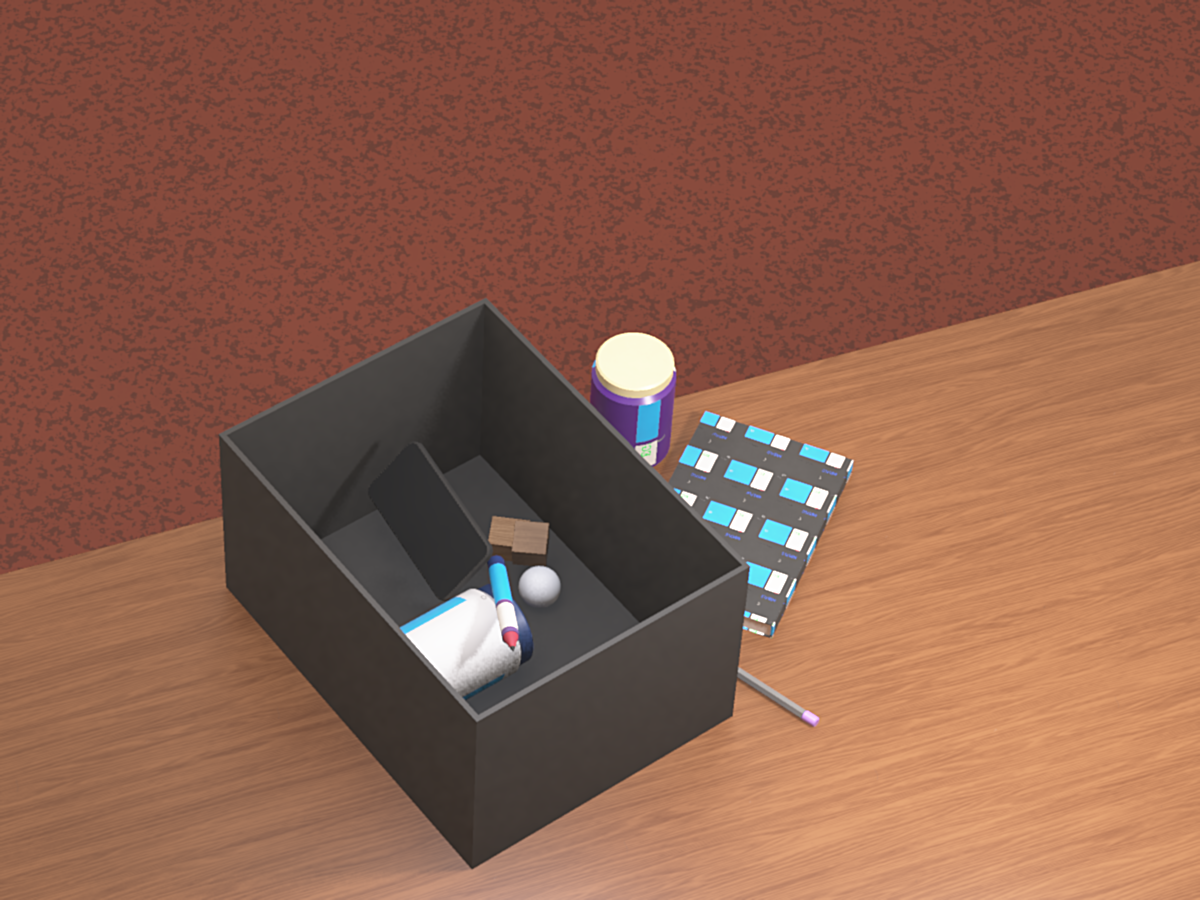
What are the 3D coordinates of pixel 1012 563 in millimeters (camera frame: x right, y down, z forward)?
(400, 110, 3644)

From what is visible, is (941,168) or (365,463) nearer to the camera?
(365,463)

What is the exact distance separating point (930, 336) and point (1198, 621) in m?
0.434

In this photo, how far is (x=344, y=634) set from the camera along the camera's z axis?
3379 mm

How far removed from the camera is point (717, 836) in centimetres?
341.5

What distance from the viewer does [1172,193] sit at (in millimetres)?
4879

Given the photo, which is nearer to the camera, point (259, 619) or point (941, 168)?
point (259, 619)

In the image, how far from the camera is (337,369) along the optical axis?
15.125 ft

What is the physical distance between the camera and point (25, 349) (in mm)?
4609

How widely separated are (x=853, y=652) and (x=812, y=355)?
114.2cm

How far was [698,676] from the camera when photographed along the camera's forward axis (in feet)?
11.197

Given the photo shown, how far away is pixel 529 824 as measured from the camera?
3392mm

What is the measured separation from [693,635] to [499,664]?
0.207 m

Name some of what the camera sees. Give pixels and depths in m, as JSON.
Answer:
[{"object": "book", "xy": [762, 505], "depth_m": 3.652}, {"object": "marker", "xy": [503, 601], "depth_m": 3.441}]

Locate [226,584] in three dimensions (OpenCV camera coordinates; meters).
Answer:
(-0.355, 0.128, 3.576)

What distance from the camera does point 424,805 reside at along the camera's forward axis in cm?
340.5

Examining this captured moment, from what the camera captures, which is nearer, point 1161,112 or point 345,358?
point 345,358

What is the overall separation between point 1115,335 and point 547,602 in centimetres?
69.9
